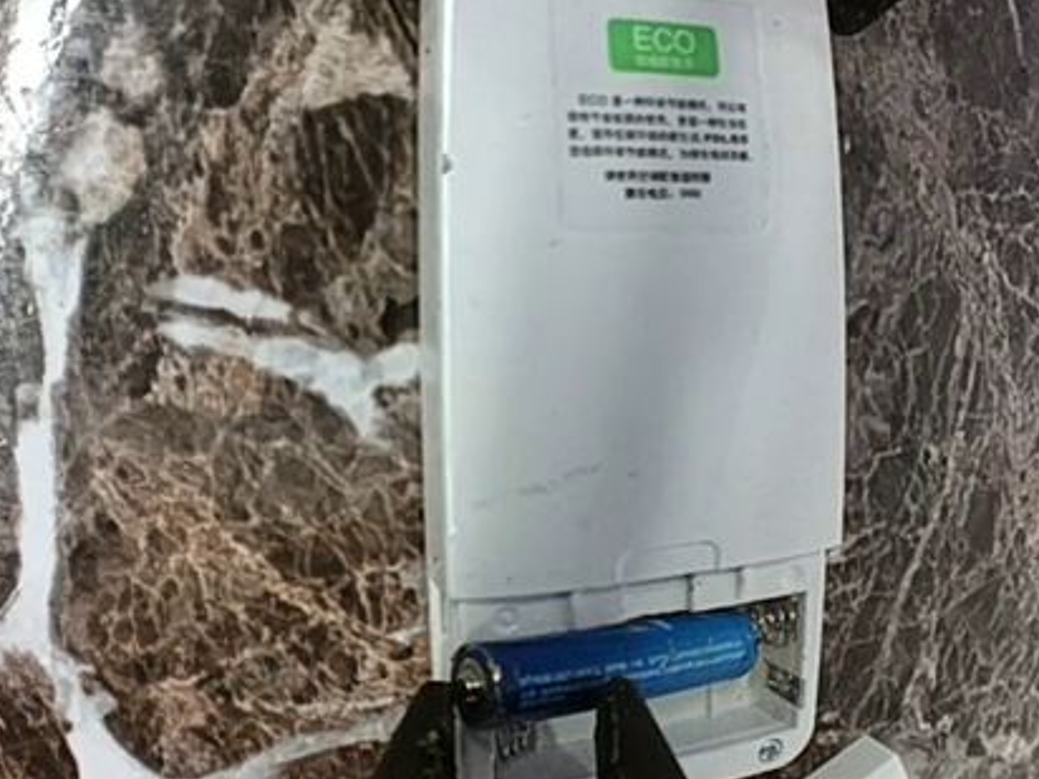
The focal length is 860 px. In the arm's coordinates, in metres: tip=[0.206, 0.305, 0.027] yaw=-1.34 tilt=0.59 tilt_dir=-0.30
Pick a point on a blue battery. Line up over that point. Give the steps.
Blue battery: pixel (543, 676)
Spot straight below the gripper: (527, 714)
Error right in the image ≈ 0.001 m
Error up in the image ≈ 0.007 m
Image right, in the arm's axes = (cos(yaw), sin(yaw)) = (cos(-1.34), sin(-1.34)) = (0.229, -0.973)
Image up, in the arm's axes = (-sin(yaw), cos(yaw)) = (0.973, 0.229)
Move = error right × image right + error up × image up = 0.001 × (0.229, -0.973) + 0.007 × (0.973, 0.229) = (0.007, 0.001) m
Goal = tip + move = (0.206, 0.305) + (0.007, 0.001) = (0.213, 0.306) m
Distance to move = √(0.007² + 0.001²) = 0.007 m
Lined up to begin with (within 0.02 m)? 0.007 < 0.02, so yes
